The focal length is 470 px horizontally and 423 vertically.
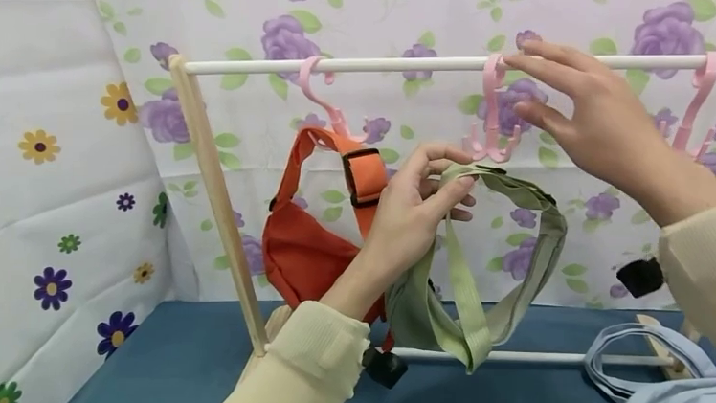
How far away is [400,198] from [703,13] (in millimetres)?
446

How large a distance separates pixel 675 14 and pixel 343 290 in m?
0.515

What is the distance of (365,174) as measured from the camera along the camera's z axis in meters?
0.484

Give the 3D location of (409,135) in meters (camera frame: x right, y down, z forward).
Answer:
(0.072, -0.099, 0.651)

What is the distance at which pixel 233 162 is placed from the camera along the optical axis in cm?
70.8

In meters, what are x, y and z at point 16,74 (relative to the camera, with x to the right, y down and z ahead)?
(-0.353, -0.143, 0.540)

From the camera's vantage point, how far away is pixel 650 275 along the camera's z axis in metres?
0.346

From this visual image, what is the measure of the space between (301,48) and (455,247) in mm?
355

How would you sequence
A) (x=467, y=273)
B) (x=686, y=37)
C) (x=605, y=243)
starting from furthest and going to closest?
(x=605, y=243) → (x=686, y=37) → (x=467, y=273)

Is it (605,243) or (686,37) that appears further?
(605,243)

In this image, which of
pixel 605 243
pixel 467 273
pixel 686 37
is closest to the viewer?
pixel 467 273

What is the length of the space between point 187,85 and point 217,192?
0.430ft

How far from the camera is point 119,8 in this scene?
23.32 inches

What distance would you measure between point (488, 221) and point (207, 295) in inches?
19.92

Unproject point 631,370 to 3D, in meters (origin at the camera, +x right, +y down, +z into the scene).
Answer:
(0.378, 0.258, 0.597)

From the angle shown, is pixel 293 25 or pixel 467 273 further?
pixel 293 25

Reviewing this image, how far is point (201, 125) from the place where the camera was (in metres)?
0.519

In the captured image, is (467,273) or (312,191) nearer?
(467,273)

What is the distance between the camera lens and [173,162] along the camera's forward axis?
69.7cm

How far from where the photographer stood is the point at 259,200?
73.1 cm

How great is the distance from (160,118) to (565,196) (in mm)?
568

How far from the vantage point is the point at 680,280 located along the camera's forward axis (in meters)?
0.296

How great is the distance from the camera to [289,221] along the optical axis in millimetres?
629
